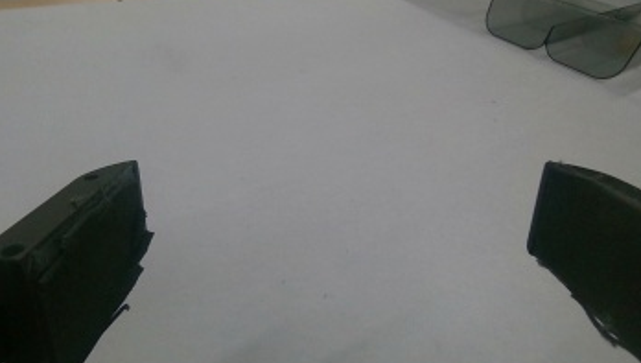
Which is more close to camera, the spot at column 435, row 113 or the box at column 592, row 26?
spot at column 435, row 113

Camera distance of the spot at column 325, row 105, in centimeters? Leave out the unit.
25.4

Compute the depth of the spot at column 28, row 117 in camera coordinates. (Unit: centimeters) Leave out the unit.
21.1

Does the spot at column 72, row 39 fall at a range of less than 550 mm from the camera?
Yes

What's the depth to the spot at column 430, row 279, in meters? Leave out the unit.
0.164

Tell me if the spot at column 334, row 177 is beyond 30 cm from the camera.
No

